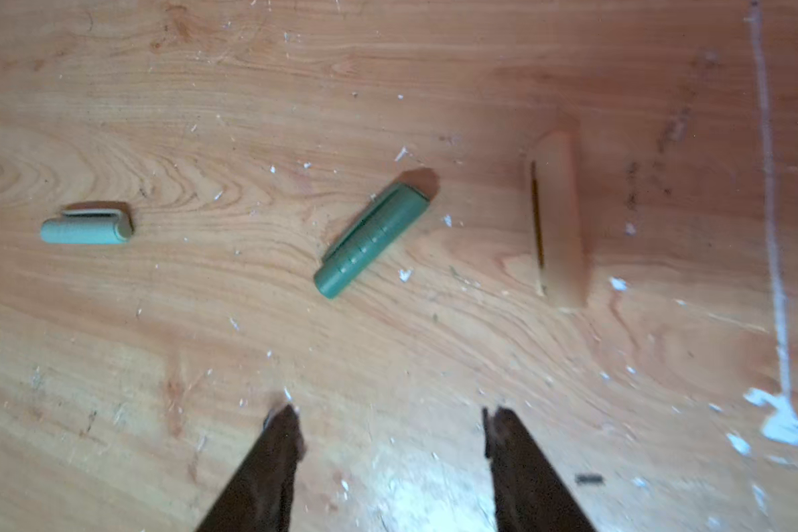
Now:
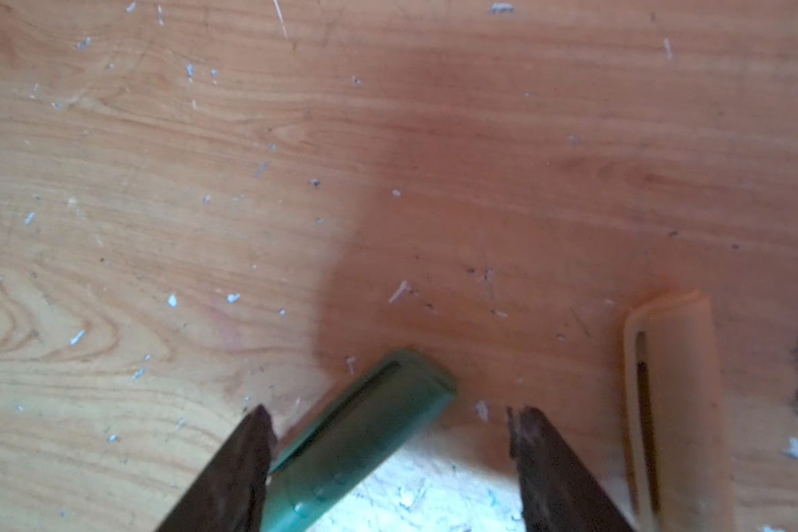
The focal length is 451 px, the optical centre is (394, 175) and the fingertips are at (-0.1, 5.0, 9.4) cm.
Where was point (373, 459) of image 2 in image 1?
[384, 242]
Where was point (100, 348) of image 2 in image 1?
[231, 200]
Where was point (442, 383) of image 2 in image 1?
[423, 197]
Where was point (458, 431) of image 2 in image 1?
[434, 233]
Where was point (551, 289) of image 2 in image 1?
[489, 146]
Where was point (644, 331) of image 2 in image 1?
[535, 160]
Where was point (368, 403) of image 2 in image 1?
[381, 212]
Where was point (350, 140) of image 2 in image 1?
[375, 68]
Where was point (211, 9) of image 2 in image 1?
[298, 0]
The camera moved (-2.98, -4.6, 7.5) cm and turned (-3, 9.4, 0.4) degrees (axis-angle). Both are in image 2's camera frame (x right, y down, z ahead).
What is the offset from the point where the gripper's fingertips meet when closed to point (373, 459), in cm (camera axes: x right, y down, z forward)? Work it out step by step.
Match in image 1: (384, 242)
Lens distortion: small
With the camera's turn undone = (384, 242) rotated by (3, -9.4, -0.4) degrees = (310, 219)
Shift in y = 219 − 459 = -240 px
Pixels from centre = 219 − 175 = 44 px
Depth = (focal length × move down − pixels from centre × move ahead) ÷ shift = (451 × (-4.6) − 44 × 7.5) ÷ (-240) = (-2074.6 − 330) ÷ (-240) = -2404.6 ÷ (-240) = 10.0 cm
Right of the camera ≈ -0.5 cm
Down from the camera ≈ 5.9 cm
From the fingertips = (right, down, depth) − fingertips = (-0.5, 5.9, 10.0) − (-0.1, 5.0, 9.4) = (-0.4, 0.9, 0.6) cm
Would the fingertips close on that exact spot? maybe
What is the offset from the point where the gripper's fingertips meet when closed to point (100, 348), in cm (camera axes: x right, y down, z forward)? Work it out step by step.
Match in image 1: (231, 200)
Lens distortion: small
With the camera's turn undone = (231, 200) rotated by (3, -9.4, -0.4) degrees = (142, 179)
Shift in y = 179 − 348 = -169 px
Pixels from centre = 179 − 175 = 4 px
Depth = (focal length × move down − pixels from centre × move ahead) ÷ shift = (451 × (-4.6) − 4 × 7.5) ÷ (-169) = (-2074.6 − 30) ÷ (-169) = -2104.6 ÷ (-169) = 12.5 cm
Right of the camera ≈ -8.2 cm
Down from the camera ≈ 4.5 cm
From the fingertips = (right, down, depth) − fingertips = (-8.2, 4.5, 12.5) − (-0.1, 5.0, 9.4) = (-8.1, -0.5, 3.1) cm
Would the fingertips close on that exact spot? no
